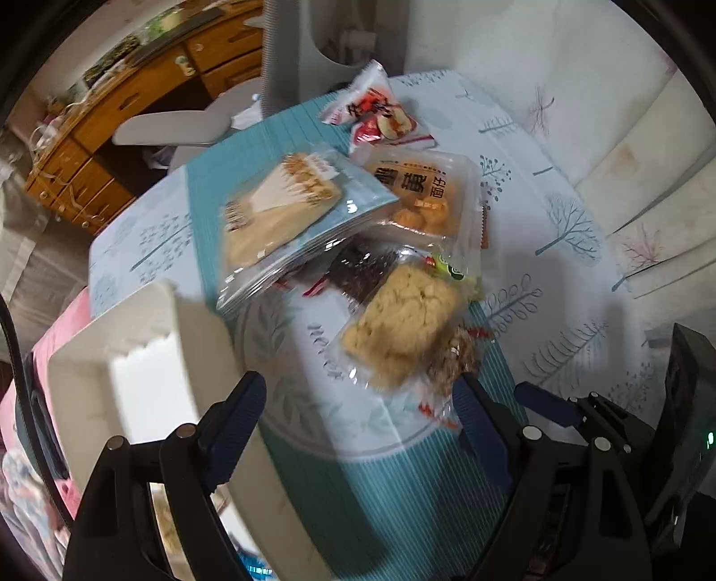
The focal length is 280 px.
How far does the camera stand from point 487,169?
257mm

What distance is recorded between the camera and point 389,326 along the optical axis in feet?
0.618

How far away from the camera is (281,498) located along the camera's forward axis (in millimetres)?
182

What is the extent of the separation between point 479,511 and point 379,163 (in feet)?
1.021

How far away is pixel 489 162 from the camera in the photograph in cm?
25.9

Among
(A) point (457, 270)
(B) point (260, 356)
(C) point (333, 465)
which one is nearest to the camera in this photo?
(A) point (457, 270)

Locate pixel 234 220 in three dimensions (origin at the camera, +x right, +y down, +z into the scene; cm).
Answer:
(-9.3, -6.3, 19.0)

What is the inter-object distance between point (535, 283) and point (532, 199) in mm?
101

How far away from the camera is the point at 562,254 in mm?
232

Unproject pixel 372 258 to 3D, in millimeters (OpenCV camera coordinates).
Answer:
(13, -37, 224)

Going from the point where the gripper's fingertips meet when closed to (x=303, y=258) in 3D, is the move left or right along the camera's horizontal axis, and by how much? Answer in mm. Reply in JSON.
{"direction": "left", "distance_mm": 34}

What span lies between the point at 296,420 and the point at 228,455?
5.80 inches

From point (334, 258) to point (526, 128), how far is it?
330mm

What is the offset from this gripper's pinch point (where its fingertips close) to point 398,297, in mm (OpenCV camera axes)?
(30, -39, 66)

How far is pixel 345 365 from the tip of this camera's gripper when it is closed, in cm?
9.0

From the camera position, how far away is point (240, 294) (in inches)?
6.80

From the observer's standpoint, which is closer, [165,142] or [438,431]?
[438,431]

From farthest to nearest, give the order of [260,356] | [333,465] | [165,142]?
[165,142], [260,356], [333,465]

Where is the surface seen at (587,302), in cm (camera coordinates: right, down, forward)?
(24.5, -0.1, 21.9)

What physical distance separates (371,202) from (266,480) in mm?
218

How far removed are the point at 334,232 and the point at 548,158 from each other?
0.314m

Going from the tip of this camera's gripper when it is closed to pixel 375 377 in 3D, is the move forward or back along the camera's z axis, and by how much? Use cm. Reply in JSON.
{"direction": "forward", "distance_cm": 5.2}

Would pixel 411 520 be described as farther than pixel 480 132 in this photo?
No

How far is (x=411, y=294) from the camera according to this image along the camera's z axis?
0.631 ft

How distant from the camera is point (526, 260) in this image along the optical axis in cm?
23.2

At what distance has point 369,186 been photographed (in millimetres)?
174
